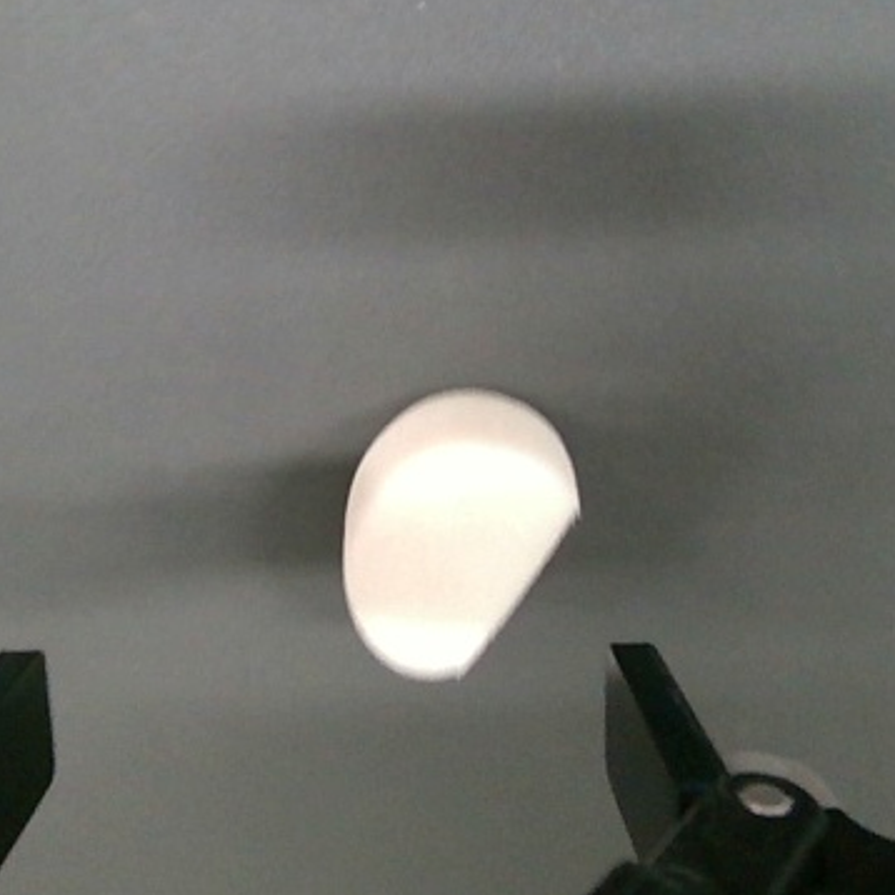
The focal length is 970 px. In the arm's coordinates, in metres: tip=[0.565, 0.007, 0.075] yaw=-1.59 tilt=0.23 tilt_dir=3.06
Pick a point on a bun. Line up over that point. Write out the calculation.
Bun: at (456, 533)
Where the gripper would land: (349, 547)
Error right in the picture: about 0.024 m
Error up in the picture: about 0.004 m
Picture right, in the arm's axes = (cos(yaw), sin(yaw)) = (cos(-1.59), sin(-1.59)) = (-0.019, -1.000)
Picture up, in the arm's axes = (-sin(yaw), cos(yaw)) = (1.000, -0.019)
Move = error right * picture right + error up * picture up = 0.024 * (-0.019, -1.000) + 0.004 * (1.000, -0.019) = (0.004, -0.024) m
Target = tip + move = (0.565, 0.007) + (0.004, -0.024) = (0.569, -0.017) m
Distance to move = sqrt(0.004^2 + (-0.024)^2) = 0.024 m
Lined up before moving (within 0.02 m)? 0.024 >= 0.02, so no
